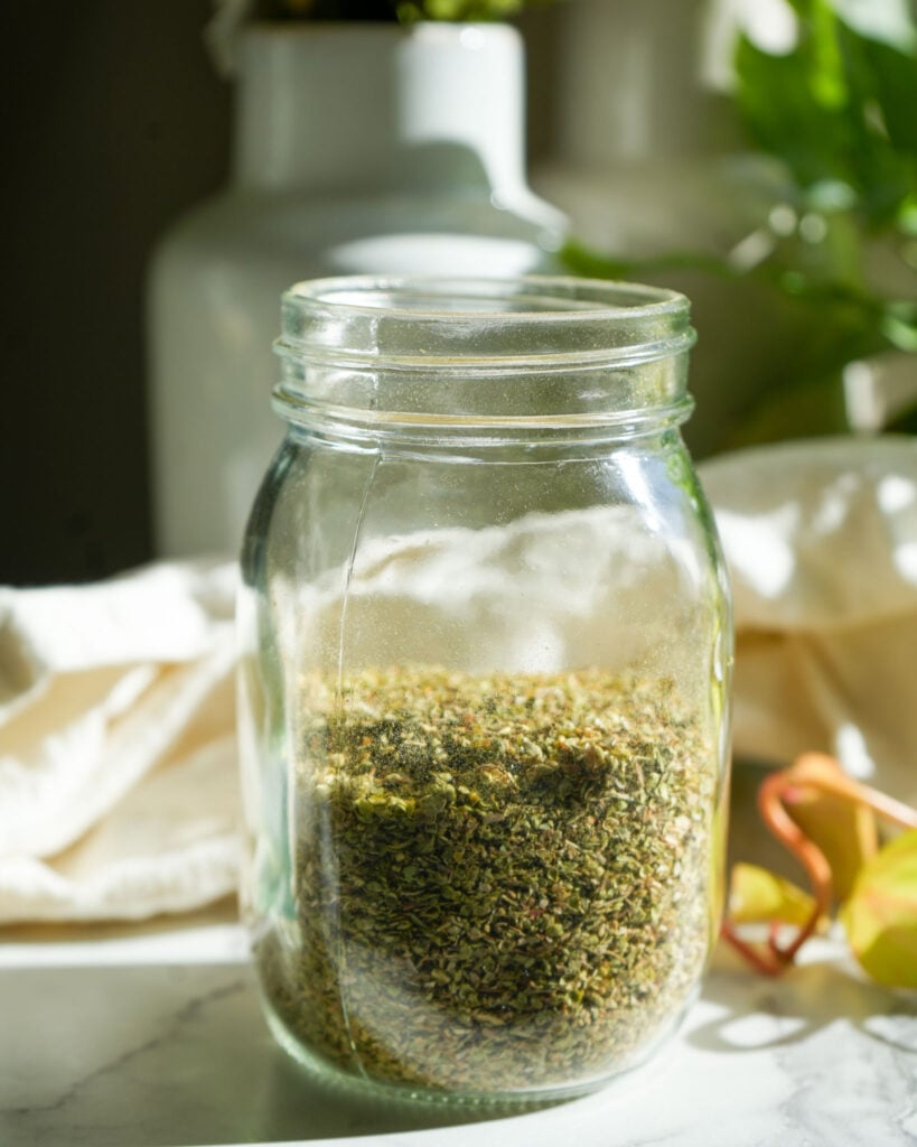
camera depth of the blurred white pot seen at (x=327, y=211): 0.548 metres
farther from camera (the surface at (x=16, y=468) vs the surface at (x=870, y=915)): The surface at (x=16, y=468)
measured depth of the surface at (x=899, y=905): 0.414 metres
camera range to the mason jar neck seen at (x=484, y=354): 0.371 metres
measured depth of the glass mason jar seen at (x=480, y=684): 0.370 metres
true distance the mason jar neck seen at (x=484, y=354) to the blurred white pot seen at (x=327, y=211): 0.187 metres
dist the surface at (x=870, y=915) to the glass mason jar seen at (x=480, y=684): 0.099 metres
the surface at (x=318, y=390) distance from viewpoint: 0.381 metres
